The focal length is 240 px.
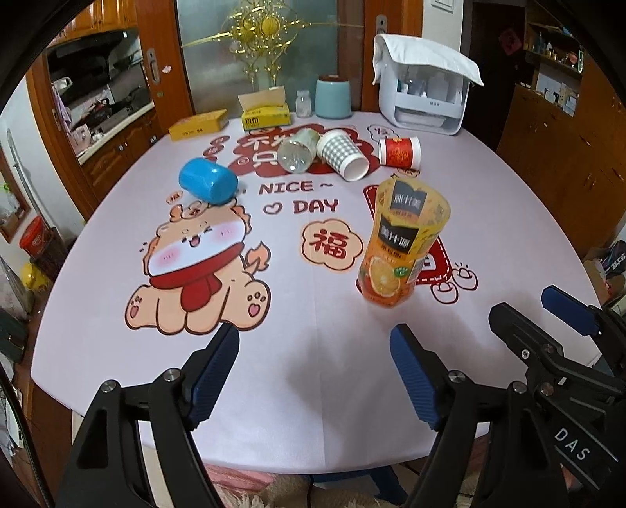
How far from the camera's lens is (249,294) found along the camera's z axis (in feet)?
0.880

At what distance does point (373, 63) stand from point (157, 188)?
69.5 cm

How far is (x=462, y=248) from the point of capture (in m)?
0.306

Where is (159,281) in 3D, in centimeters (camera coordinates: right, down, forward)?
(-20.7, 2.3, 28.0)

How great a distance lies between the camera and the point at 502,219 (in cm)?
35.2

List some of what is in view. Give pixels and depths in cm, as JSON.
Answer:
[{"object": "orange juice cup", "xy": [403, 242], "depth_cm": 17.4}, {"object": "table", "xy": [352, 371], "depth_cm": 21.3}]

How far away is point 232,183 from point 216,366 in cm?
33.7

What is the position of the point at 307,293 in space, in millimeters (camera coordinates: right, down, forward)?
(-5, 32, 268)

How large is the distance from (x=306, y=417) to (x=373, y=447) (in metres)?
0.069

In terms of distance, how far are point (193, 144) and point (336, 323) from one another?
2.068 feet

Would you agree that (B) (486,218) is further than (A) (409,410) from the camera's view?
Yes

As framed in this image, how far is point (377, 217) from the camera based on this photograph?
0.181 metres

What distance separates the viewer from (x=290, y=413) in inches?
7.44

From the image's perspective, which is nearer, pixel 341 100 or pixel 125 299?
pixel 125 299

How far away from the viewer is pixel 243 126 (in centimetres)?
56.5

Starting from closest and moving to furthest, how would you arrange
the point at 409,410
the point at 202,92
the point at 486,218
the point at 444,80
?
the point at 409,410 → the point at 486,218 → the point at 444,80 → the point at 202,92

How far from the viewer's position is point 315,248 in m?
0.309

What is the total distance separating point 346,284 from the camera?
0.899 feet
